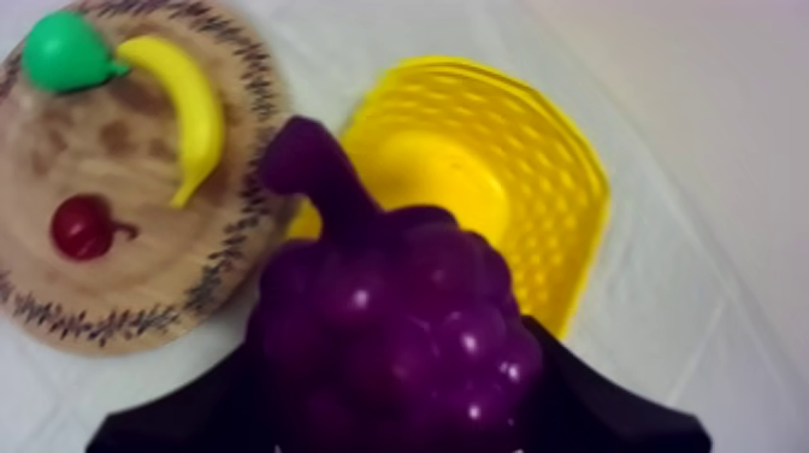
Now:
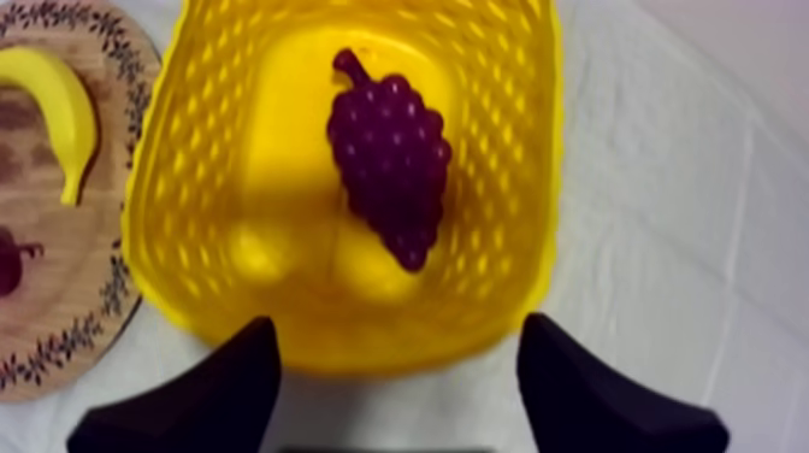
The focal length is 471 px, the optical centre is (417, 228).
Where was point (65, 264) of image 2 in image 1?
[158, 253]
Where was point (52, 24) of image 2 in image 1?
[199, 28]
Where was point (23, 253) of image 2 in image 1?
[120, 231]
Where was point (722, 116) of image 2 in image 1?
[704, 285]
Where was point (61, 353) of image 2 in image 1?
[133, 327]
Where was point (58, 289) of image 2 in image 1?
[146, 272]
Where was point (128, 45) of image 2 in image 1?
[267, 84]
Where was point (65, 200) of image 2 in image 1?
[176, 202]
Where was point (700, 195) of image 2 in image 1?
[663, 345]
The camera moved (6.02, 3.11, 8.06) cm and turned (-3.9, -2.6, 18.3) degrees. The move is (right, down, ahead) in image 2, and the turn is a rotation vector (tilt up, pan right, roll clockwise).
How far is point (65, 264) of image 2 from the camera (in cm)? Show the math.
Same point in image 1: (158, 253)
Lens distortion: too large to triangulate
Depth ≈ 23.6 cm
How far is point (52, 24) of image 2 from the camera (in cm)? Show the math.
Same point in image 1: (199, 28)
Lens distortion: too large to triangulate
Depth ≈ 24.5 cm
